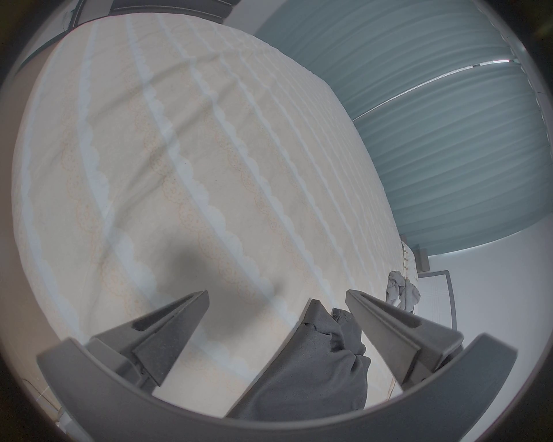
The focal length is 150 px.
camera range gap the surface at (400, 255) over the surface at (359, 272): 0.594 m
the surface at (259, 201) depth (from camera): 0.173 m
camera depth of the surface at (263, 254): 0.161 m
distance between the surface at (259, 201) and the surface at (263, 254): 0.060 m
